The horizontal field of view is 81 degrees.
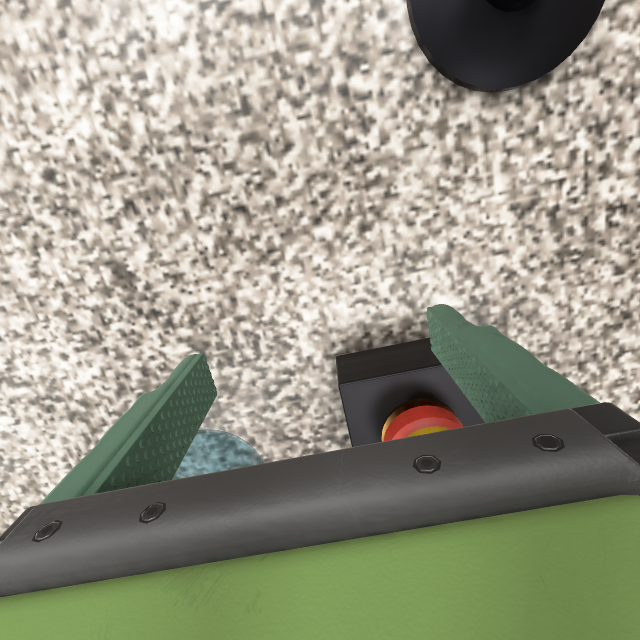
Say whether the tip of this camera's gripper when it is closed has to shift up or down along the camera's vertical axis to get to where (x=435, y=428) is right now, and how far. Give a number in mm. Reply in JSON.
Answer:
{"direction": "down", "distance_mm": 50}

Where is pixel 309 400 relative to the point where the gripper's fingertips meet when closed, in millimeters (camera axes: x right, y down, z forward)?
(-8, 52, 127)

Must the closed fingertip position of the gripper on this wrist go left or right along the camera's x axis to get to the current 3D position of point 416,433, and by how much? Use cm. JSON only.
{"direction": "right", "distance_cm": 6.0}

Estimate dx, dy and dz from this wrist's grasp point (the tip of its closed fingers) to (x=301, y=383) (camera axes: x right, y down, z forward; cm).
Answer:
(-1.4, 3.7, 12.2)

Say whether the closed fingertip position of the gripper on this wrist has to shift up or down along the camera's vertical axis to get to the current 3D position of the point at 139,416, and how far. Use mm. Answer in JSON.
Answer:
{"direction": "down", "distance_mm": 18}

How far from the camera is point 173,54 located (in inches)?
9.32

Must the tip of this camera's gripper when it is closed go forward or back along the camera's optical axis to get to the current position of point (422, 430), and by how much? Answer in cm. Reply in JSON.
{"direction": "forward", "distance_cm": 4.0}

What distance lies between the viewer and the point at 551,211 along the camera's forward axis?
0.871ft

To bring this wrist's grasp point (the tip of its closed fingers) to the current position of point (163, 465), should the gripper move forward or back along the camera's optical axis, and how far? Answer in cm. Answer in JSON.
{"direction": "back", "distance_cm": 5.6}

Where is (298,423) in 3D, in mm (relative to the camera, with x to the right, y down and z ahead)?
(-19, 89, 319)

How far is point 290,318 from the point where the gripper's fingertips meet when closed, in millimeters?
109

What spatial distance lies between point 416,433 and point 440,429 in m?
0.014

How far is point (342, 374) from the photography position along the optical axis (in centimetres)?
26.5

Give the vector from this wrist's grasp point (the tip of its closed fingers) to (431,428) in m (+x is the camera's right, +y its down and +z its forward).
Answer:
(0.069, 0.050, 0.040)

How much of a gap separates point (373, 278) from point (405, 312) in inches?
1.47

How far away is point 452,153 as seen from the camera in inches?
10.00

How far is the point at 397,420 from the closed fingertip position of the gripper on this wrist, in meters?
0.094

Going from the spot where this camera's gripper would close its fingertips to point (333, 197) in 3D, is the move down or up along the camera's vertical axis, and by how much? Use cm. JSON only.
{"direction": "up", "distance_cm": 10.3}

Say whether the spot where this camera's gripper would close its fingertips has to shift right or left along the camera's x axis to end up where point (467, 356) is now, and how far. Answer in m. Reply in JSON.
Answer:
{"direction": "right", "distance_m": 0.052}
